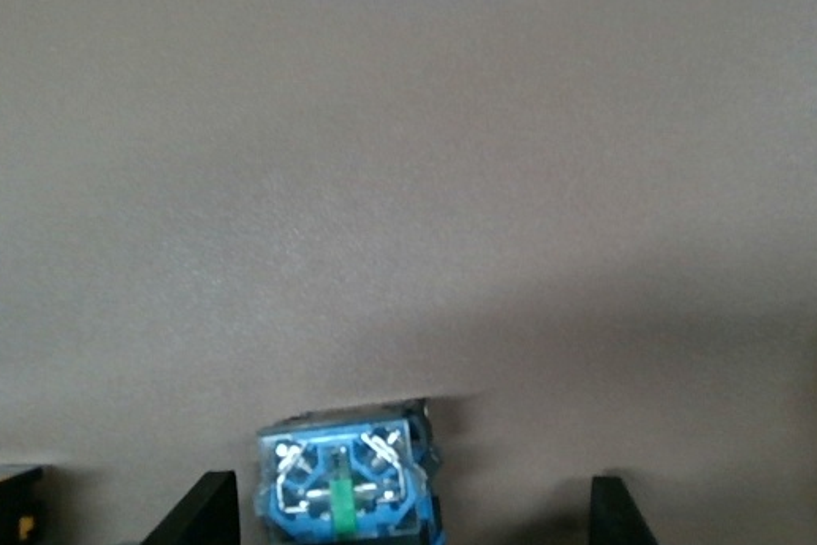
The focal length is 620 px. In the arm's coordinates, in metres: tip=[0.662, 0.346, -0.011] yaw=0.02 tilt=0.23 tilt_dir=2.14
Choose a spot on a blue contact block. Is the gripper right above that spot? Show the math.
Blue contact block: at (341, 496)
Going straight down, the gripper lands at: (421, 491)
Gap right in the picture ≈ -0.010 m
Gap up in the picture ≈ 0.010 m
Picture right, in the arm's axes = (cos(yaw), sin(yaw)) = (cos(0.02), sin(0.02)) = (1.000, 0.020)
Picture up, in the arm's axes = (-sin(yaw), cos(yaw)) = (-0.020, 1.000)
Move = gap right · picture right + gap up · picture up = -0.010 · (1.000, 0.020) + 0.010 · (-0.020, 1.000) = (-0.010, 0.010) m
Target = tip + move = (0.662, 0.346) + (-0.010, 0.010) = (0.652, 0.356) m
Length of the move = √((-0.010)² + 0.010²) = 0.014 m
Lined up (within 0.02 m)? 0.014 < 0.02, so yes
